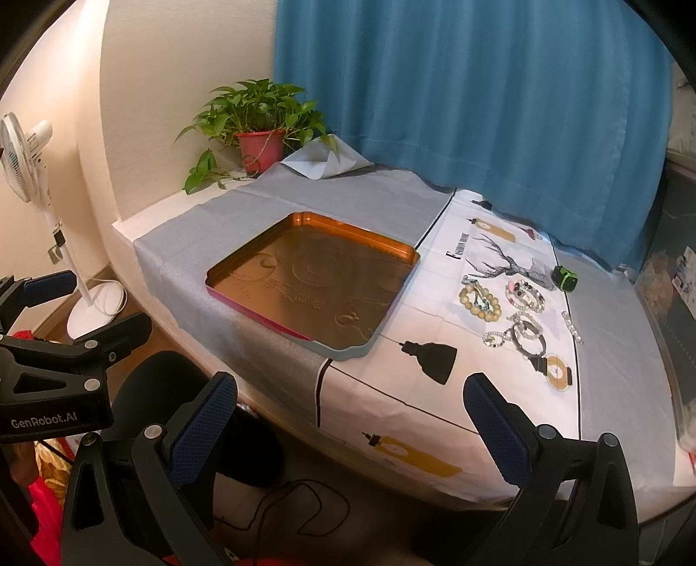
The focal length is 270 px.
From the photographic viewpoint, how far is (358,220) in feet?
1.681

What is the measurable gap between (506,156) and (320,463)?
944 mm

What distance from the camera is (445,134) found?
59.0cm

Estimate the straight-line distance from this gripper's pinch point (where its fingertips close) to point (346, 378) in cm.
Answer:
13.7

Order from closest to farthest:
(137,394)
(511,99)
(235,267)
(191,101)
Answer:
1. (137,394)
2. (235,267)
3. (511,99)
4. (191,101)

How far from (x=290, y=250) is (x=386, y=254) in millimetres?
154

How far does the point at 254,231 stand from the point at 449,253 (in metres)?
0.353

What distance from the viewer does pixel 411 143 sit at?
0.695 m

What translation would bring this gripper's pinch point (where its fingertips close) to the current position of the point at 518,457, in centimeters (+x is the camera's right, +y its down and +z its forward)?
(5.0, 1.2, -7.2)

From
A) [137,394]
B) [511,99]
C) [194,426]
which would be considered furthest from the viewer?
[511,99]

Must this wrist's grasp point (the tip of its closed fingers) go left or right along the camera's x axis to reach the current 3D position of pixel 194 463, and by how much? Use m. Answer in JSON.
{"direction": "left", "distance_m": 0.051}

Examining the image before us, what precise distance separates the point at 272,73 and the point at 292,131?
0.330m

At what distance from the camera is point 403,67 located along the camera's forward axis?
0.526 m

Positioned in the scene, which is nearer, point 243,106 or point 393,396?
point 393,396

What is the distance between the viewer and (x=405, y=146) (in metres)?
0.708

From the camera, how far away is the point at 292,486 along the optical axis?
1.821 ft

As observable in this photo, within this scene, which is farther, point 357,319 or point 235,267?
point 235,267

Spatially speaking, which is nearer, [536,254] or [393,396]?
[393,396]

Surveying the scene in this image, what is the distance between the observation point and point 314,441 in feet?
1.854

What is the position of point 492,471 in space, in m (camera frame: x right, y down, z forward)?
(0.155, 0.191, 0.212)

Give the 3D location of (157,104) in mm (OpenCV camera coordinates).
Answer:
(-490, -485, 417)

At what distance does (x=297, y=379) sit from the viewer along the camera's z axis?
0.289m

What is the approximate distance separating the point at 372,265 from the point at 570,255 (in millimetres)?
583

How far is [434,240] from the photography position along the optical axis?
48.1 cm

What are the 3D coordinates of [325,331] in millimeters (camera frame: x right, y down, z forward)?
(-26, 41, 298)

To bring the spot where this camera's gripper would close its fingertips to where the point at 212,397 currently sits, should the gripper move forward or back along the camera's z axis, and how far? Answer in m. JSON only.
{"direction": "back", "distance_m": 0.046}

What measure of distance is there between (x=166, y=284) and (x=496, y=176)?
0.797m
